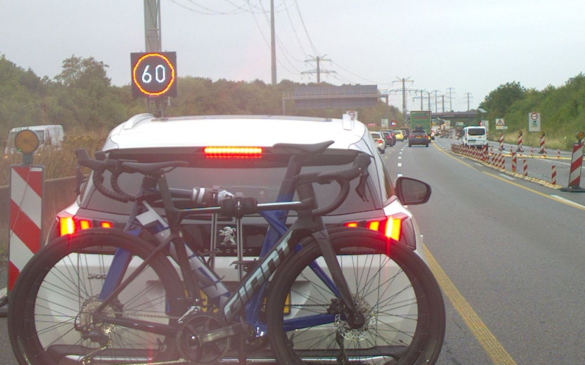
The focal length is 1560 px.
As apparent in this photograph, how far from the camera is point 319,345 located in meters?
6.39

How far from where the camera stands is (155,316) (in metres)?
6.46

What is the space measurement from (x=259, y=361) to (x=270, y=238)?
52cm

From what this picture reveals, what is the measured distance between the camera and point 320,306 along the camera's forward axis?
21.0 ft

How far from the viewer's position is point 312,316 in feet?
21.3

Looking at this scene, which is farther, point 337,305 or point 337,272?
point 337,305

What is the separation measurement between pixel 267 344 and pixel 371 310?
51 centimetres

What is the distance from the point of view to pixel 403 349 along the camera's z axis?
6545 mm

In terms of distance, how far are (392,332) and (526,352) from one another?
4.53m

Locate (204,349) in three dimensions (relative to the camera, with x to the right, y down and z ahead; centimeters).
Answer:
(-32, 61, 575)

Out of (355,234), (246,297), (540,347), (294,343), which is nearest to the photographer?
(246,297)

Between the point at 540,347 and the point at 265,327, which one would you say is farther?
the point at 540,347

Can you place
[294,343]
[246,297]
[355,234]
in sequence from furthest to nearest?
[355,234] > [294,343] > [246,297]

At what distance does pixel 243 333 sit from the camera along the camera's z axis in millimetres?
5924

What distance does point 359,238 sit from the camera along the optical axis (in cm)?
646

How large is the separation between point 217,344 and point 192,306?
41 cm

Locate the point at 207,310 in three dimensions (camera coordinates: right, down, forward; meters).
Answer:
(-0.34, 0.52, 6.34)

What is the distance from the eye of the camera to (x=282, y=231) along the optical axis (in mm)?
6109

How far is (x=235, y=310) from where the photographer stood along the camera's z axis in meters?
6.05

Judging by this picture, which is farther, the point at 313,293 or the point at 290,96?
the point at 313,293

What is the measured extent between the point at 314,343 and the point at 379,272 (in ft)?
1.34

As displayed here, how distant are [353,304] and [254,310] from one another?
1.23ft

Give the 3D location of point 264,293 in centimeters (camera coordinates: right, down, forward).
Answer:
(-10, 41, 580)
